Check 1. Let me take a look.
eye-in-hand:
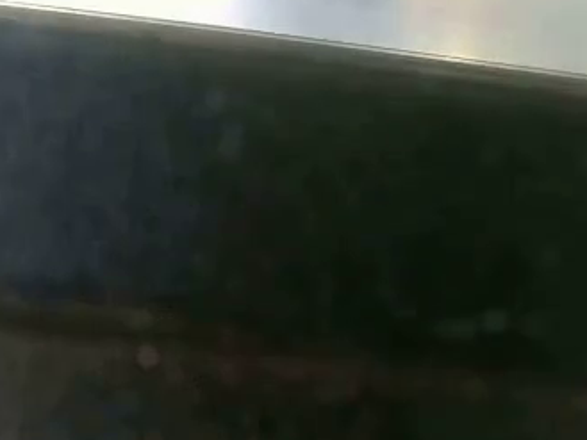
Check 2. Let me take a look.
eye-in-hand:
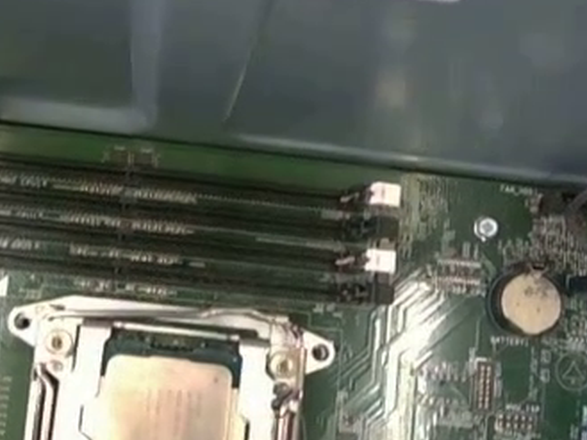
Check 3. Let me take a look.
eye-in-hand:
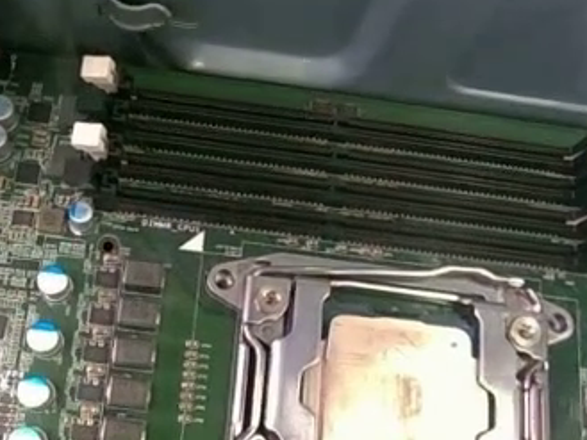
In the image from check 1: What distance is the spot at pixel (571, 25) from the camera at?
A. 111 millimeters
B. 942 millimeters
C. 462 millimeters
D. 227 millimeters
D
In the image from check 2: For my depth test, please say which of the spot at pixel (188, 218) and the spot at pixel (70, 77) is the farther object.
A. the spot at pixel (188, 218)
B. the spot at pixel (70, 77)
A
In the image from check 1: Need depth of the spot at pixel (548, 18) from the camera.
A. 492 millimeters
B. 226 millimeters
B
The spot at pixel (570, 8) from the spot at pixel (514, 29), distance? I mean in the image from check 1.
19 millimeters
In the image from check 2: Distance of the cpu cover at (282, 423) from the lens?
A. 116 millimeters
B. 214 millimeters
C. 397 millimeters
B
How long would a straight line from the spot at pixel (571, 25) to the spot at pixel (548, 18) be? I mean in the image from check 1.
7 millimeters
